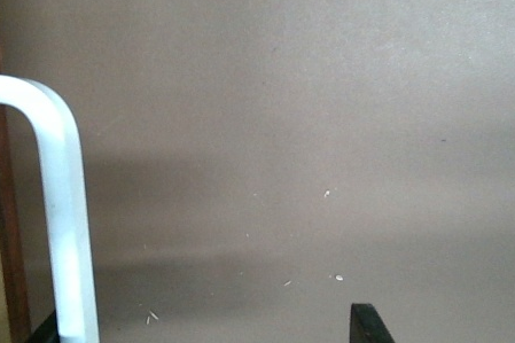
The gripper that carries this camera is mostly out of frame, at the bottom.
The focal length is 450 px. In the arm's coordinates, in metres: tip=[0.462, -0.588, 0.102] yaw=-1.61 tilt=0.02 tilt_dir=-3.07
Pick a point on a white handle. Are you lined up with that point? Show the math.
White handle: at (44, 108)
Spot straight below the gripper: (231, 246)
Error right in the image ≈ -0.041 m
Error up in the image ≈ 0.082 m
Image right, in the arm's axes = (cos(yaw), sin(yaw)) = (cos(-1.61), sin(-1.61)) = (-0.039, -0.999)
Image up, in the arm's axes = (-sin(yaw), cos(yaw)) = (0.999, -0.039)
Move = error right × image right + error up × image up = -0.041 × (-0.039, -0.999) + 0.082 × (0.999, -0.039) = (0.084, 0.038) m
New position = tip + move = (0.462, -0.588) + (0.084, 0.038) = (0.546, -0.550) m
Length of the move = √(0.084² + 0.038²) = 0.092 m
Lined up (within 0.02 m)? 0.092 ≥ 0.02, so no
